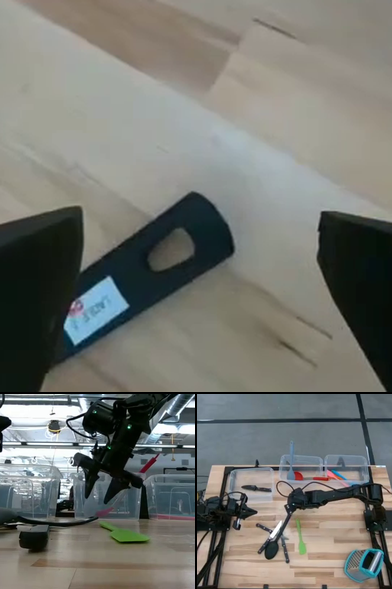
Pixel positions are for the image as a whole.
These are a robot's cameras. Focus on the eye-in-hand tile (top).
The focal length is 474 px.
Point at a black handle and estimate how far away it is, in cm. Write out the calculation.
Position in the image: (143, 281)
Endpoints: (113, 250), (150, 306)
Size in the image = √((150 - 113)² + (306 - 250)²) = 67 px
True size ≈ 2.3 cm
Distance = focal length · true size / size in the image = 474 · 2.3 / 67 = 16.3 cm
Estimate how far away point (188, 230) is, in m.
0.157
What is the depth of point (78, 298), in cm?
16.1
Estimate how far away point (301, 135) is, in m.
0.166
